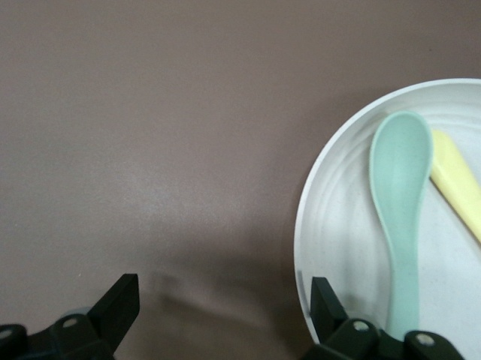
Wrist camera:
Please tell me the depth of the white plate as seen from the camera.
7.1 inches
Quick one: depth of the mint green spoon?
7.1 inches
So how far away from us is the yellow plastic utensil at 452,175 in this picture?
7.1 inches
